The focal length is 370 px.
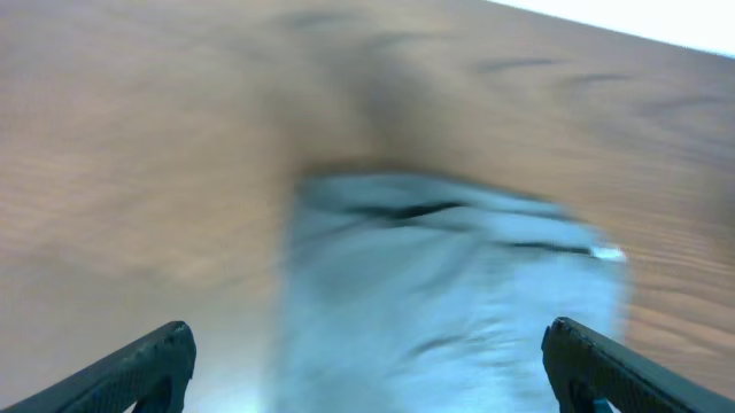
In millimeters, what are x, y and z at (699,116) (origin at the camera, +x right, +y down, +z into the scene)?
(367, -102, 411)

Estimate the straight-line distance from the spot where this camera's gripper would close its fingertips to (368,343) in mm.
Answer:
216

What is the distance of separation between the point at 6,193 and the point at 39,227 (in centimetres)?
3.9

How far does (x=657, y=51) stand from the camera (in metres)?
0.43

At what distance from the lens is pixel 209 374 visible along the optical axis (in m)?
0.28

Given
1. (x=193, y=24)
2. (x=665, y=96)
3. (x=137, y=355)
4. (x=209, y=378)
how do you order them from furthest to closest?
(x=665, y=96)
(x=193, y=24)
(x=209, y=378)
(x=137, y=355)

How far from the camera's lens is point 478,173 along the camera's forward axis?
1.155ft

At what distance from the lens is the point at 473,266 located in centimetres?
32.7

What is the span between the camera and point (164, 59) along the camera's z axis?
33.7 centimetres

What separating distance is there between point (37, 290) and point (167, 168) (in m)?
0.13

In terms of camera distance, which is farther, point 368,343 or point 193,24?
point 193,24

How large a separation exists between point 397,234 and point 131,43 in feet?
0.98

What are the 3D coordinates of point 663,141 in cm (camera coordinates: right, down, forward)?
(31.3, -7.0, 39.5)

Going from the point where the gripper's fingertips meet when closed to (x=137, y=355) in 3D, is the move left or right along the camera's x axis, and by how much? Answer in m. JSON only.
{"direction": "left", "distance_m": 0.045}

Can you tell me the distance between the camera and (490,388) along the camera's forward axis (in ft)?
0.99

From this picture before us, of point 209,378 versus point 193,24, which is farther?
point 193,24

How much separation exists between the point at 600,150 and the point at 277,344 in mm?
360

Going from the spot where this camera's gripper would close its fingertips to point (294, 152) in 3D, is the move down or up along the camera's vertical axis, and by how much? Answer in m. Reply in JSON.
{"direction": "up", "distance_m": 0.083}

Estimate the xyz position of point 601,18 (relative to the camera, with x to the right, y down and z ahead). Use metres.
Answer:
(0.260, -0.212, 0.415)

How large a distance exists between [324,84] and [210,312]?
0.22 meters

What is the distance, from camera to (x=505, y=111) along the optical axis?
1.230 ft

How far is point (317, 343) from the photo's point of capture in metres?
0.29

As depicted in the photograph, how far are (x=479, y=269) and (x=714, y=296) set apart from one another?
23.9 centimetres

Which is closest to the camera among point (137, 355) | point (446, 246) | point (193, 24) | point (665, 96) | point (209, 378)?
point (137, 355)

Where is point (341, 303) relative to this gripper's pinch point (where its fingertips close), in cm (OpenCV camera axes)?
(-2.2, 4.4, 20.7)

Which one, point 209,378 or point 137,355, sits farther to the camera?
point 209,378

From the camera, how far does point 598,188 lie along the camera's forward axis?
36.8 centimetres
